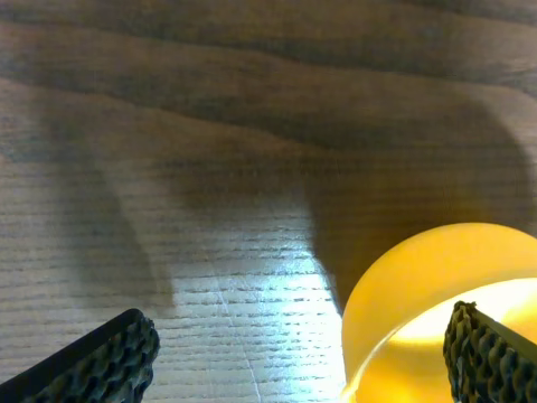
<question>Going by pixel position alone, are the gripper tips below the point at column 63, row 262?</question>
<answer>yes</answer>
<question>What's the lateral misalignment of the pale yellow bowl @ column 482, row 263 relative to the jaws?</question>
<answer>0.041 meters right</answer>
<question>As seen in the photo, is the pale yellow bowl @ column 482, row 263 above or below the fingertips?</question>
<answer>above</answer>
